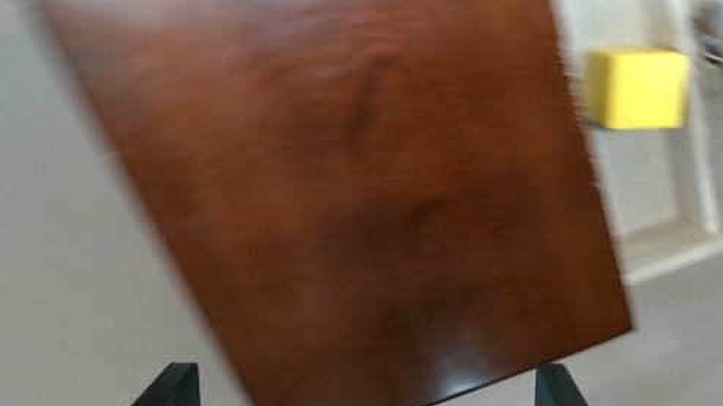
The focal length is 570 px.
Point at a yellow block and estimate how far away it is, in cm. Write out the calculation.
Position in the image: (636, 86)
Edge pixels: (636, 47), (636, 128)
Apparent span = 128 − 47 = 81 px
Real span ≈ 7.0 cm
Depth = focal length × real span ÷ apparent span = 570 × 7.0 ÷ 81 = 49.3 cm
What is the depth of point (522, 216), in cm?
34.2
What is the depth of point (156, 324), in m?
0.57
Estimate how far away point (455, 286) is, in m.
0.35
